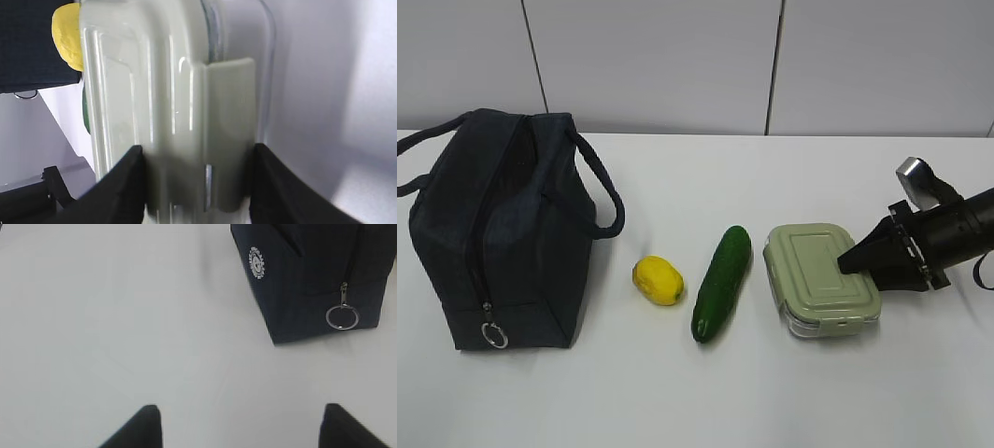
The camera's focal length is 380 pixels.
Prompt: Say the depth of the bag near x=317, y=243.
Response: Maybe 31.5cm.

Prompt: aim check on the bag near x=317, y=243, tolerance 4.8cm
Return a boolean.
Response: false

